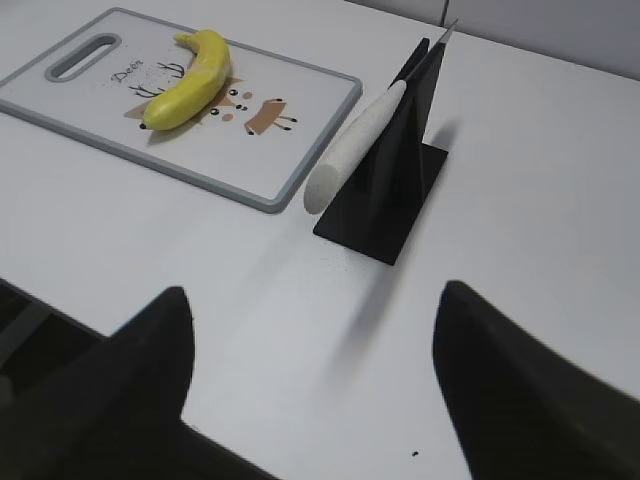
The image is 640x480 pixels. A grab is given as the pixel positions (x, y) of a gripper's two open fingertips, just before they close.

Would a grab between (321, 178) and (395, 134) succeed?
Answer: No

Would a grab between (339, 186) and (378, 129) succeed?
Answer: No

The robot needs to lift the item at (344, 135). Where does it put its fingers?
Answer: [[332, 129], [410, 157]]

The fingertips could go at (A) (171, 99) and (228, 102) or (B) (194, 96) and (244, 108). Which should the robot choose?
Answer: A

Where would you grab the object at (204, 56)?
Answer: [[175, 81], [249, 72]]

